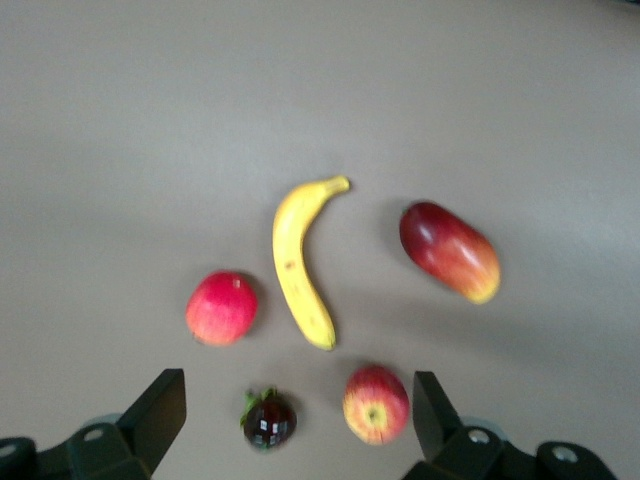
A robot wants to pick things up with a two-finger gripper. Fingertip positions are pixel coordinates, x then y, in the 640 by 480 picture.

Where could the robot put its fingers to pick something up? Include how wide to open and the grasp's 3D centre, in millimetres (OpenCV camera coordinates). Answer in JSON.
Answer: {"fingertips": [[423, 281], [473, 215]], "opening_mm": 84, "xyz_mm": [129, 5, 402]}

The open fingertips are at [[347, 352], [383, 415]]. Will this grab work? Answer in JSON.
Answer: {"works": false, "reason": "finger_hits_object"}

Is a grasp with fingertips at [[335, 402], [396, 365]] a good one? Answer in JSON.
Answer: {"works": true}

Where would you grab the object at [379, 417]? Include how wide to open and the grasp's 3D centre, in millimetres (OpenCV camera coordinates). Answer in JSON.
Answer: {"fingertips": [[335, 396], [416, 400]], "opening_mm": 87, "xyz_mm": [57, 167, 419]}

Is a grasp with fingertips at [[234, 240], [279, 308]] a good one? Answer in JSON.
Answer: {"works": false, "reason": "misses"}

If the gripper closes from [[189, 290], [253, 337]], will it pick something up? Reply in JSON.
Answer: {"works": true}

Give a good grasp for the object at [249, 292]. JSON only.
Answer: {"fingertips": [[201, 273], [247, 339]]}

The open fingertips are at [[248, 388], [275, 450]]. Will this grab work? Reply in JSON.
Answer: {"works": true}

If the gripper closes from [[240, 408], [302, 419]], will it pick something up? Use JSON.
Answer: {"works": true}

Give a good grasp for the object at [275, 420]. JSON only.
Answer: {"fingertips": [[239, 401], [302, 435]]}

